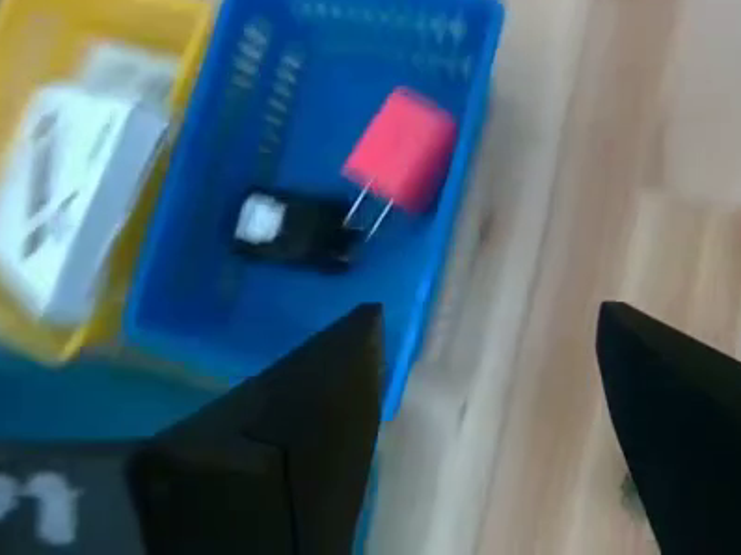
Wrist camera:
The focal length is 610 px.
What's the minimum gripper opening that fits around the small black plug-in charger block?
28 mm
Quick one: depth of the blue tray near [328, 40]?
263 mm
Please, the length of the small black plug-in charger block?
49 mm
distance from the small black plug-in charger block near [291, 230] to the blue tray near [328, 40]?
88 mm
